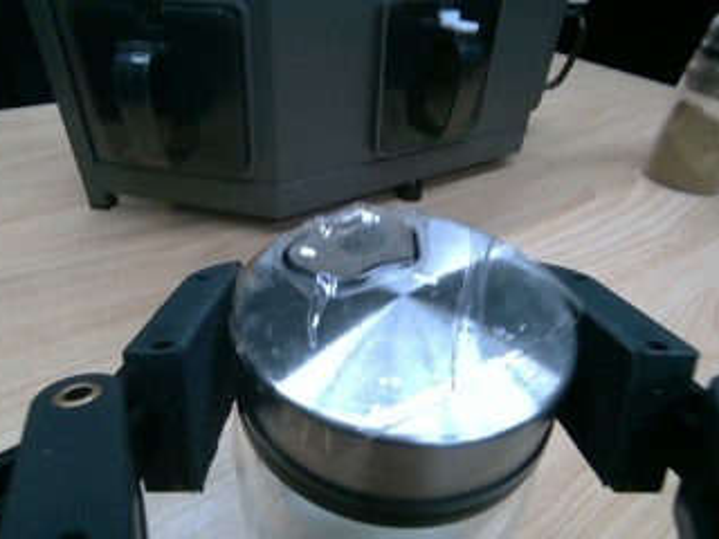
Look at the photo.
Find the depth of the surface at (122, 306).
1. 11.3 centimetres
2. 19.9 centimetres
2. 19.9 centimetres

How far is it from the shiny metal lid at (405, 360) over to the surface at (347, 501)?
2.1 centimetres.

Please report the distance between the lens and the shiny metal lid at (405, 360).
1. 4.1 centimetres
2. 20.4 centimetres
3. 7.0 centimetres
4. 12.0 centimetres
3. 7.0 centimetres

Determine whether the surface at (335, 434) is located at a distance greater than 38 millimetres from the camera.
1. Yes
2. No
1. Yes

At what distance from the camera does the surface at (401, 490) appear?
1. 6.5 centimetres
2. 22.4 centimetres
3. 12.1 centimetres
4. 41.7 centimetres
1. 6.5 centimetres

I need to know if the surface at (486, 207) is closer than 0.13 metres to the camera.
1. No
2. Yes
1. No

